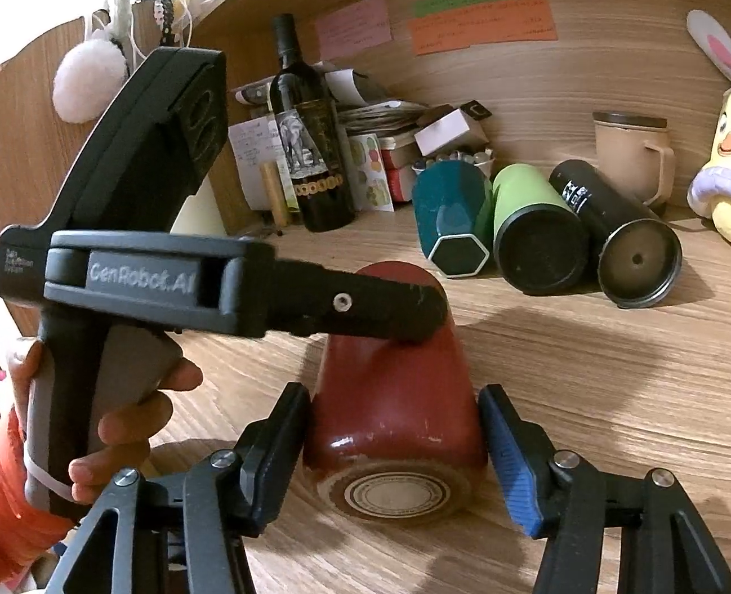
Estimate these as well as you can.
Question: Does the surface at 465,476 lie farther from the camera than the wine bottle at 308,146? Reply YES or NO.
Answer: NO.

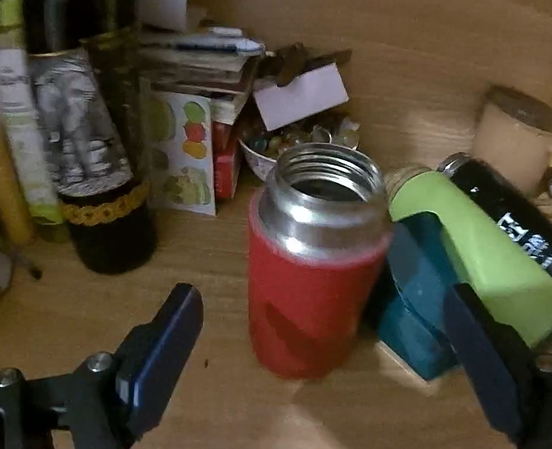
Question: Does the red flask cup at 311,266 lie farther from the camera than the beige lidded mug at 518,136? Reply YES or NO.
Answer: NO.

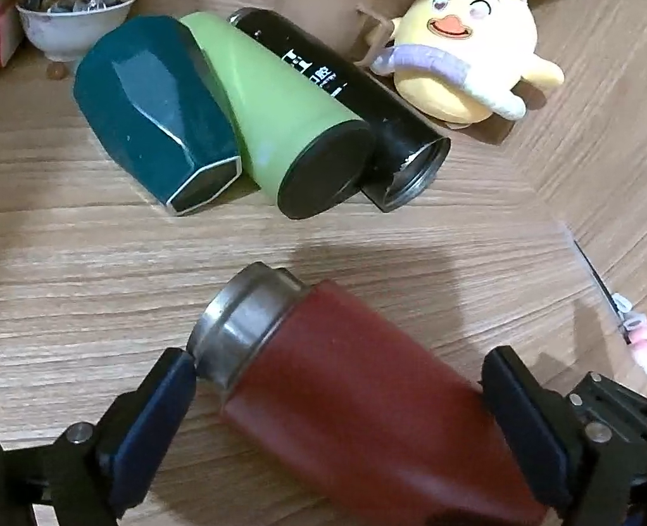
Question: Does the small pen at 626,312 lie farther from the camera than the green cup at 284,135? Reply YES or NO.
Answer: YES.

